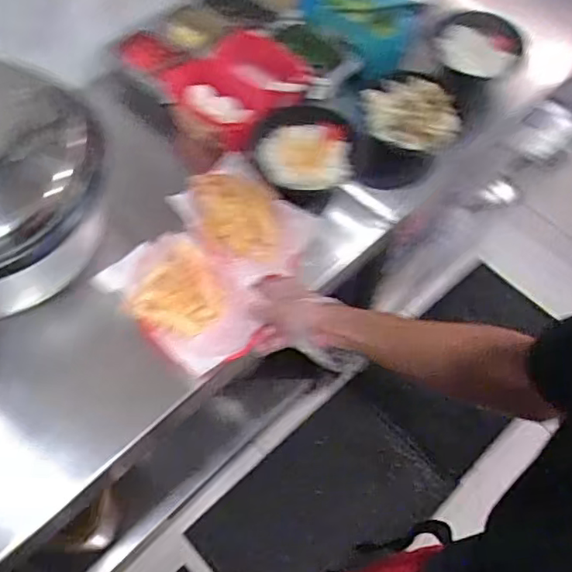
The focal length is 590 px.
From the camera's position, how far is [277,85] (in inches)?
39.18

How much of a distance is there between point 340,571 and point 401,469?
29.6cm

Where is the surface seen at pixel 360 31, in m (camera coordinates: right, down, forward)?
(0.140, -0.477, 1.104)

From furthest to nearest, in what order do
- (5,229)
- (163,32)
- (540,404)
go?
(163,32) → (5,229) → (540,404)

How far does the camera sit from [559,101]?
1.450 meters

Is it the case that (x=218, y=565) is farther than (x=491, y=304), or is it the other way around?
(x=491, y=304)

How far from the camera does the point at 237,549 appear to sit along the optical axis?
145.7cm

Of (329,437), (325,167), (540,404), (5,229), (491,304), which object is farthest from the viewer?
(491,304)

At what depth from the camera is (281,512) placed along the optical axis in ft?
4.967

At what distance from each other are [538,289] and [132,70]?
148.7 centimetres

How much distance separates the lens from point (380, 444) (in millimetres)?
1571

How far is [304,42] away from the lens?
1082 mm

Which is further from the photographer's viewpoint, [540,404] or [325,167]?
[325,167]

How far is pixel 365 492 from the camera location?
1534 millimetres

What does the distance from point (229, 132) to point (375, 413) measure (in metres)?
0.920

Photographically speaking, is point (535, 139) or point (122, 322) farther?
point (535, 139)

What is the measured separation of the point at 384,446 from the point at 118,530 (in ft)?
2.284

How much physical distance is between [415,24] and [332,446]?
104.0cm

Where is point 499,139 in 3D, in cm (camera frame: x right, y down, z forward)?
(42.8, -29.4, 117.9)

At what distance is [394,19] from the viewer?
111.2 cm

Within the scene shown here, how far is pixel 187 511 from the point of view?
1.447m

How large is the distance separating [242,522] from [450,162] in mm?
1017

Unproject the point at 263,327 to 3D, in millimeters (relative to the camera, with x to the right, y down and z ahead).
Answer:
(-31, 57, 813)
